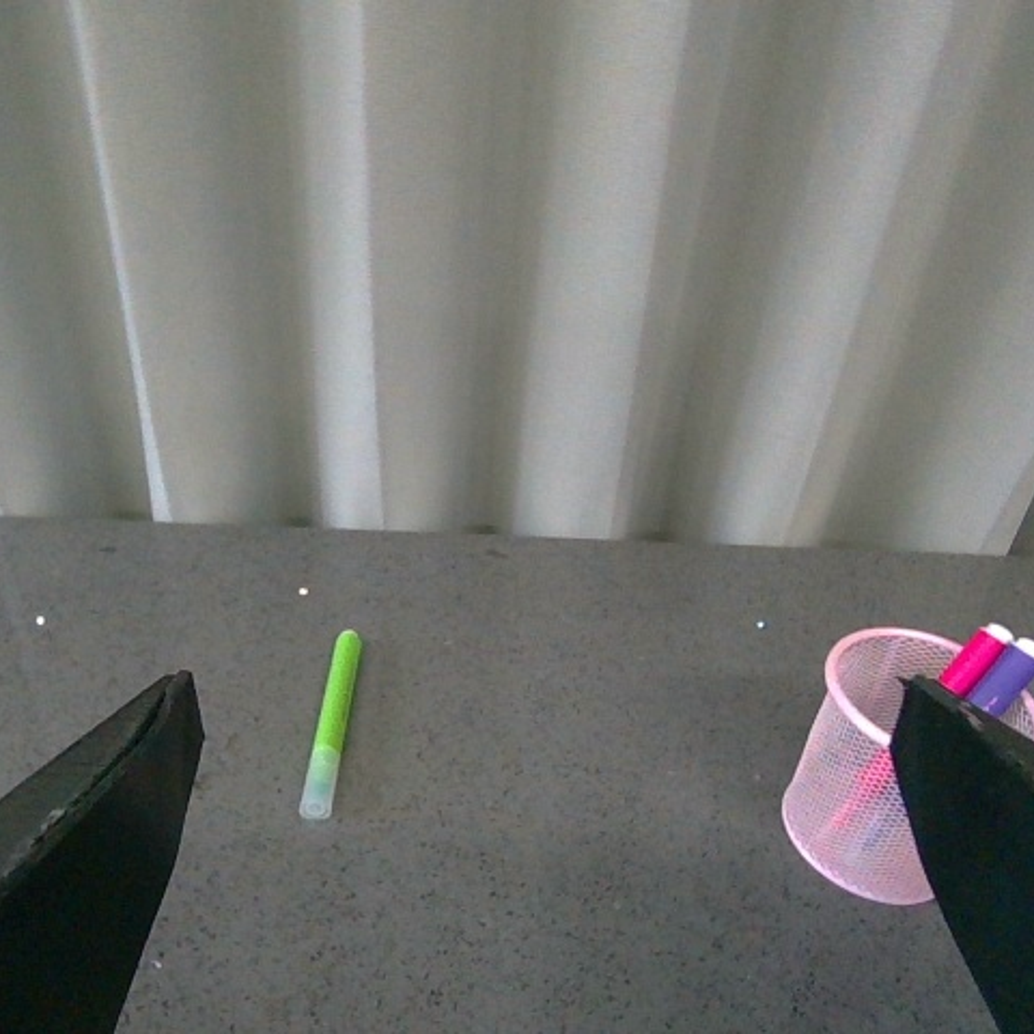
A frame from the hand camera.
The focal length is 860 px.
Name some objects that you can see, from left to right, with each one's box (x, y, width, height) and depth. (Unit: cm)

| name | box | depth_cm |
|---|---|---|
| green marker | [299, 629, 63, 192] | 43.0 |
| pink marker | [937, 623, 78, 75] | 32.5 |

